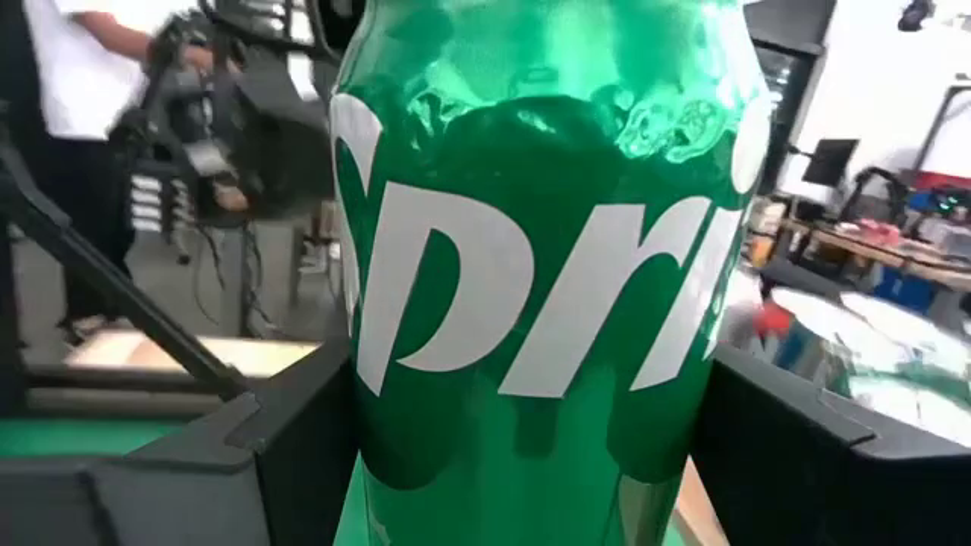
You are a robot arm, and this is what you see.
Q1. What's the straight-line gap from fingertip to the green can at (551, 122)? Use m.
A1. 0.062

